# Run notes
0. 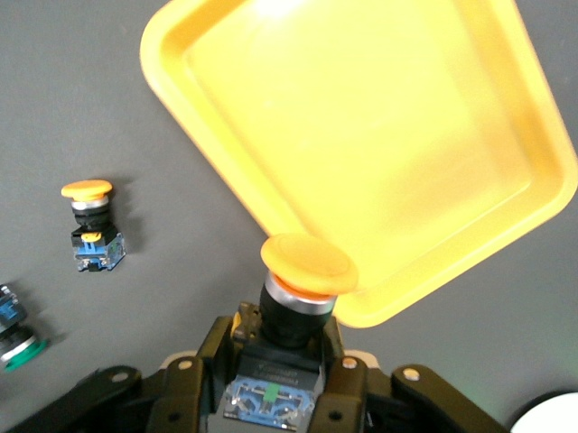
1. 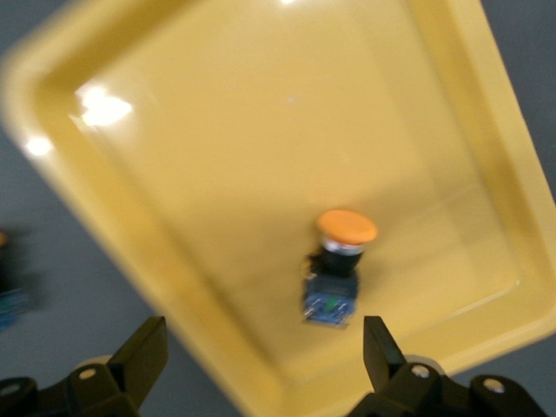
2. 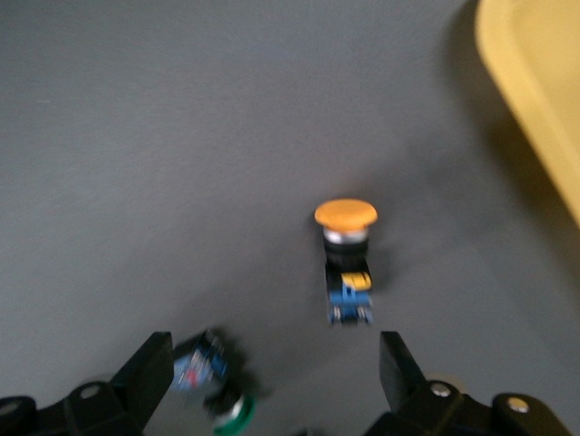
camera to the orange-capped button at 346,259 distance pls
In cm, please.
23 cm.

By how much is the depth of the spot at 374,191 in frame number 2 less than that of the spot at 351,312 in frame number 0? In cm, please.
11 cm.

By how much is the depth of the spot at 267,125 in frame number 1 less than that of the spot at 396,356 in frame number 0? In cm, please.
19 cm.

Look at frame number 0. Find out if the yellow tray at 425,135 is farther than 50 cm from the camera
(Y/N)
N.

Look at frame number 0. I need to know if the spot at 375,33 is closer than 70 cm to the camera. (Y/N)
Y.

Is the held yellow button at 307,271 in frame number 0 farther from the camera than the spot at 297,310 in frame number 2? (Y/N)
N.

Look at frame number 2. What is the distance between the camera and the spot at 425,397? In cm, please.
10 cm.

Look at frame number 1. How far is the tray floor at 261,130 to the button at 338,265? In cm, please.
10 cm.

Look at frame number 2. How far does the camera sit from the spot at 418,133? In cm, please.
23 cm.

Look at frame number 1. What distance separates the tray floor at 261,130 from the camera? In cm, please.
22 cm.

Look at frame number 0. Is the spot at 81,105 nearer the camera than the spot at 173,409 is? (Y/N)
N.

